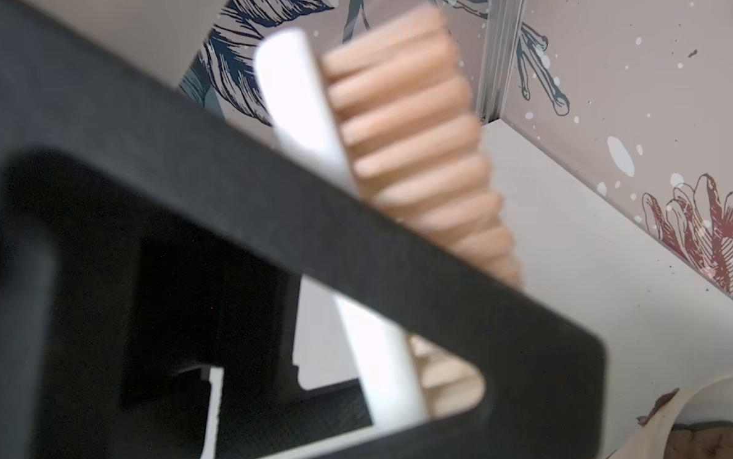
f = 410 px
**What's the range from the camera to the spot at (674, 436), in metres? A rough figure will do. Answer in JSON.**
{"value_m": 0.26}

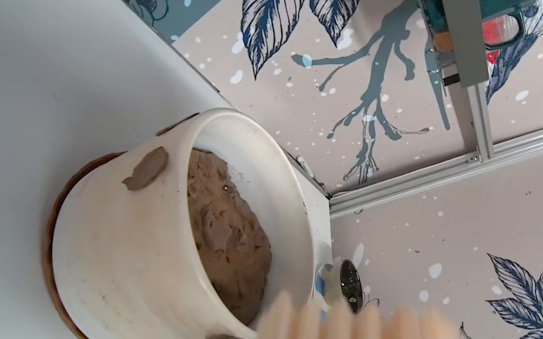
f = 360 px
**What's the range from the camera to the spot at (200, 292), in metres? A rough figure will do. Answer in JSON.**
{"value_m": 0.25}

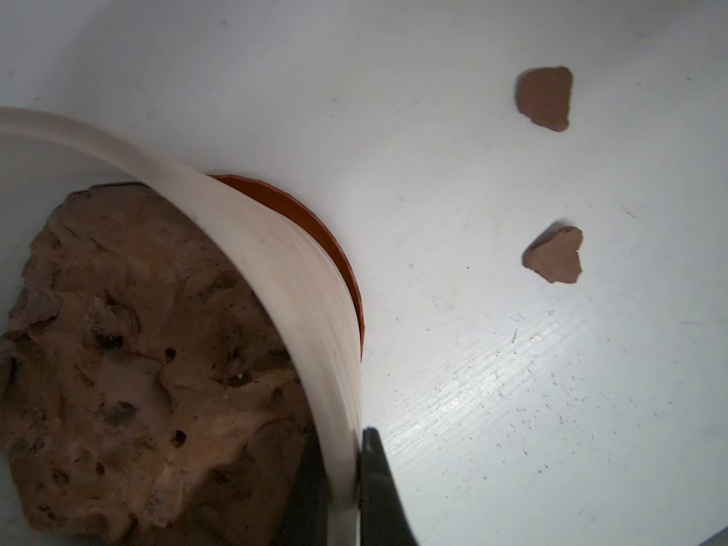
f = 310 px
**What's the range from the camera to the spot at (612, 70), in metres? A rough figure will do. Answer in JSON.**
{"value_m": 0.24}

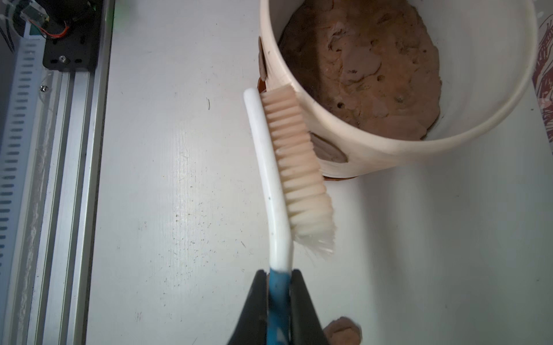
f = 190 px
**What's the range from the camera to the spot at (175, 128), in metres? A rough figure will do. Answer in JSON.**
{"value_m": 0.30}

